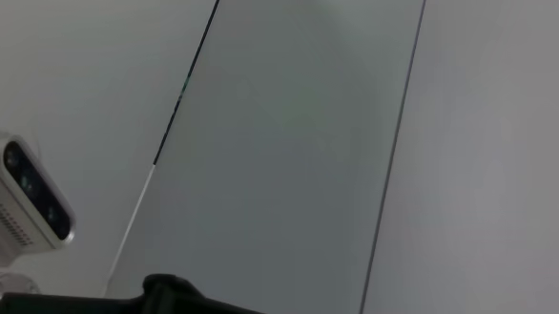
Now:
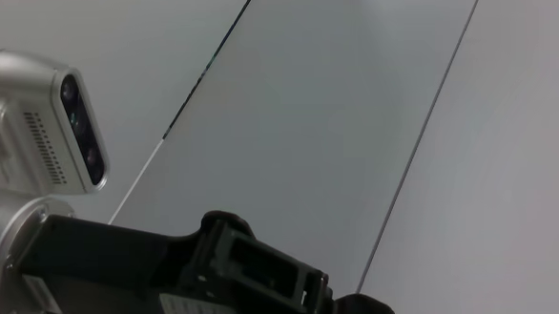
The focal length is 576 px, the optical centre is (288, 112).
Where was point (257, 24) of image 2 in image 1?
[222, 40]
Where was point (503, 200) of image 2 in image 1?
[484, 170]
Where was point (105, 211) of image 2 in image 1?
[106, 254]
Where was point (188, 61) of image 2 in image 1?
[161, 90]
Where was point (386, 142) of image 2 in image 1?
[365, 134]
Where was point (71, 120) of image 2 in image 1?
[22, 185]
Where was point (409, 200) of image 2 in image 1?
[396, 187]
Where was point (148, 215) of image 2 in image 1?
[149, 249]
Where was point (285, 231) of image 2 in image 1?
[283, 240]
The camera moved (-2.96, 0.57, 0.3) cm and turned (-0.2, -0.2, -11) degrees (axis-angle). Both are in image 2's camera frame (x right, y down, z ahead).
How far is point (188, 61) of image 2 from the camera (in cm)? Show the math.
Same point in image 1: (161, 90)
Lens distortion: small
Without the rotation = (161, 90) rotated by (0.2, 0.2, 11) degrees = (170, 64)
Shift in x = 170 - 188 = -18 px
Pixels from centre = 170 - 288 = -118 px
Depth = (focal length · move right - pixels from centre · move ahead) / shift = (576 · (-2.96) - (-118) · 0.3) / (-18) = (-1704.96 - (-35.4)) / (-18) = -1669.56 / (-18) = 92.8 cm
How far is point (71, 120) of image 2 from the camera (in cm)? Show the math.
Same point in image 1: (22, 185)
Lens distortion: small
Without the rotation = (22, 185) rotated by (0.2, 0.2, 11) degrees = (16, 131)
Shift in x = 16 - 71 = -55 px
Pixels from centre = 16 - 288 = -272 px
Depth = (focal length · move right - pixels from centre · move ahead) / shift = (576 · (-2.96) - (-272) · 0.3) / (-55) = (-1704.96 - (-81.6)) / (-55) = -1623.36 / (-55) = 29.5 cm
